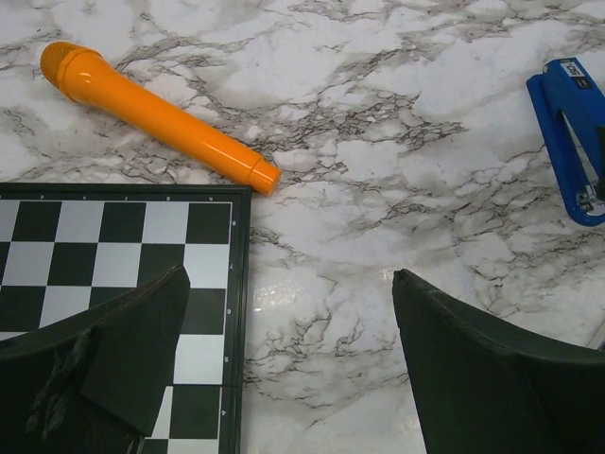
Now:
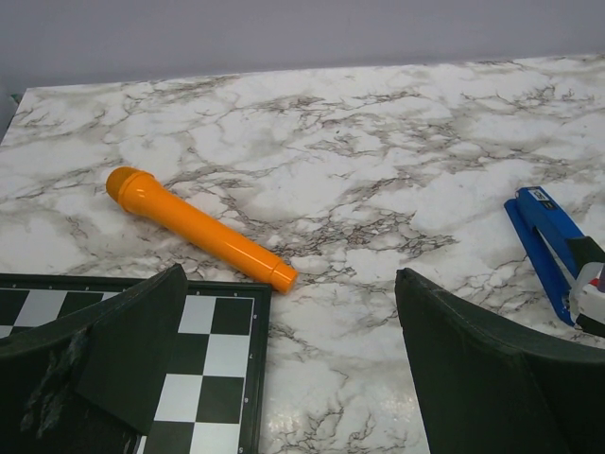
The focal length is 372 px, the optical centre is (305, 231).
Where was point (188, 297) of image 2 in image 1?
[158, 203]
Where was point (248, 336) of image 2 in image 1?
[227, 244]
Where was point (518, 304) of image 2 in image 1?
[526, 201]
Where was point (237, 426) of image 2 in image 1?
[221, 336]
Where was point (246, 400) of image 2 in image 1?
[228, 311]
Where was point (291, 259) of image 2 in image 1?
[274, 154]
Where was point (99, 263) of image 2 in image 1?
[54, 165]
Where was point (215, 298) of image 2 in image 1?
[187, 203]
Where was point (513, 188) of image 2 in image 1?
[541, 60]
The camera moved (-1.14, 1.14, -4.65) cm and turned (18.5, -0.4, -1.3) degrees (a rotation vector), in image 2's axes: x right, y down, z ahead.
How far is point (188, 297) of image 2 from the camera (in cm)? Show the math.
In image 1: (158, 203)
Lens distortion: small
Corrected for the turn = (158, 203) rotated by (-18.5, 0.4, 1.3) degrees = (156, 322)
Parallax in x = 156 - 188 = -32 px
Pixels from centre = 156 - 305 = -149 px
Depth = (focal length × move right - pixels from centre × move ahead) / parallax = (372 × (-1.14) - (-149) × (-4.65)) / (-32) = (-424.08 - 692.85) / (-32) = -1116.93 / (-32) = 34.9 cm
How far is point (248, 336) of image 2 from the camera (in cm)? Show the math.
In image 1: (227, 244)
Lens distortion: small
Corrected for the turn = (227, 244) rotated by (-18.5, 0.4, 1.3) degrees = (223, 368)
Parallax in y = 368 - 336 = 32 px
Pixels from centre = 368 - 231 = 137 px
Depth = (focal length × move down - pixels from centre × move ahead) / parallax = (372 × 1.14 - 137 × (-4.65)) / 32 = (424.08 - (-637.05)) / 32 = 1061.13 / 32 = 33.2 cm
